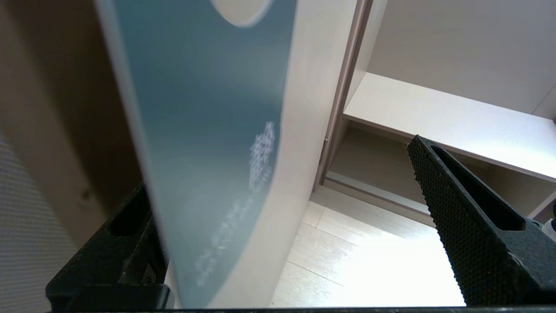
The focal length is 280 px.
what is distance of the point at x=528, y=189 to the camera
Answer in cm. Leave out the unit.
108.1
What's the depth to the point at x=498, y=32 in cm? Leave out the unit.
107.1
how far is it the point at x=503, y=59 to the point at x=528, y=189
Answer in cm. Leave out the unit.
52.8
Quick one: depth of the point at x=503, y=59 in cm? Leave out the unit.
111.5
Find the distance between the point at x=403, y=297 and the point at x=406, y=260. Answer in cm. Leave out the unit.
15.1
